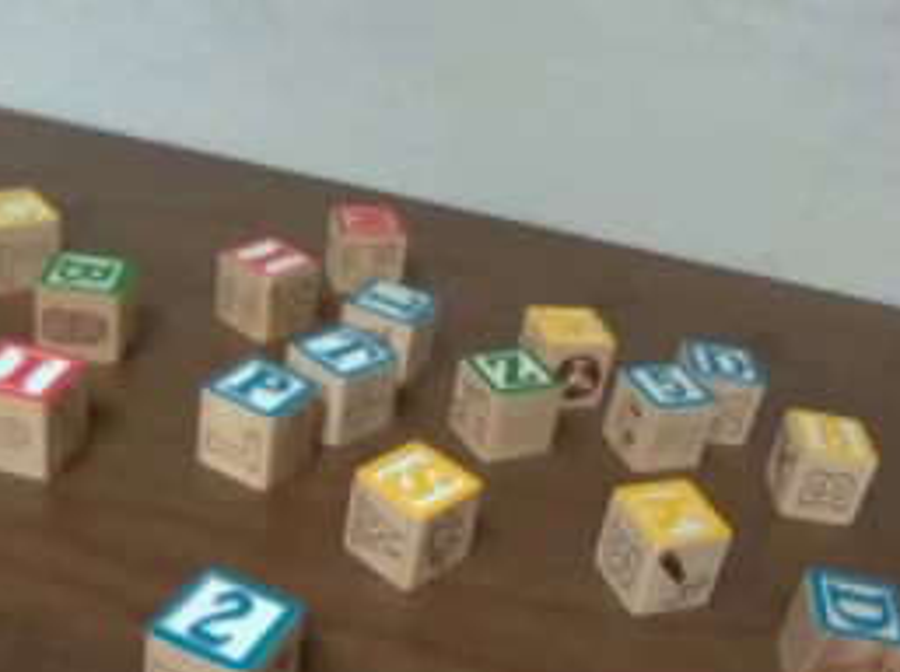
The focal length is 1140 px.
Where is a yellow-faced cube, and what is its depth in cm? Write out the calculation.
Pixel: (667, 537)
Edges: (596, 554), (728, 539)
Apparent span = √((728 - 596)² + (554 - 539)²) = 133 px
Actual span ≈ 4.4 cm
Distance = focal length × actual span / apparent span = 1140 × 4.4 / 133 = 37.7 cm
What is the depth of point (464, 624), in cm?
35.1
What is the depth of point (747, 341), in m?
0.552
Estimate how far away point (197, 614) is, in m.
0.288
